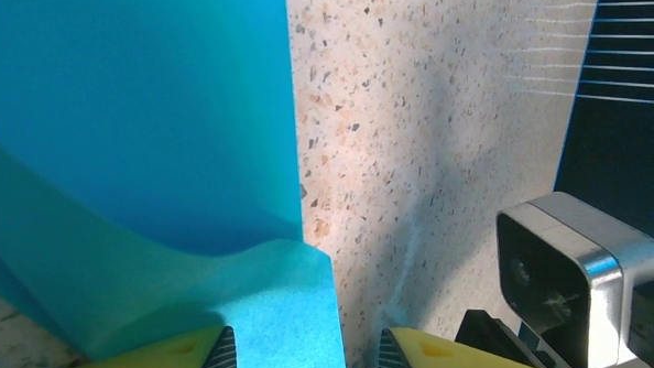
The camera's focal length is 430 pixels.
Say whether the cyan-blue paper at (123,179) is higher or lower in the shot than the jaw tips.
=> Higher
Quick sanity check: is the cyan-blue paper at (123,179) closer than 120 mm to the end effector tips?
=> Yes
